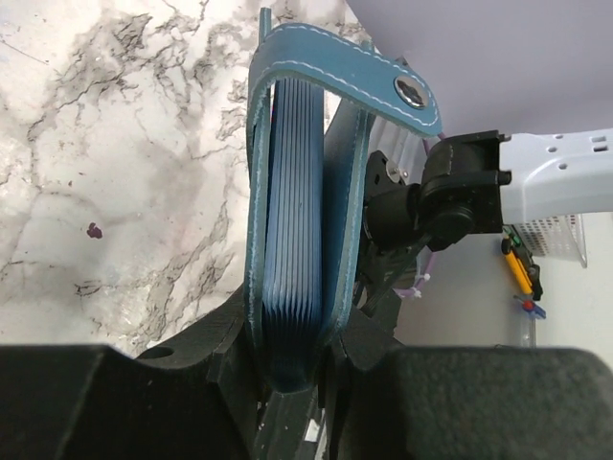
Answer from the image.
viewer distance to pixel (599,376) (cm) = 3.2
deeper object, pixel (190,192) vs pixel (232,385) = pixel (190,192)
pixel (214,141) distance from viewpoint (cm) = 29.4
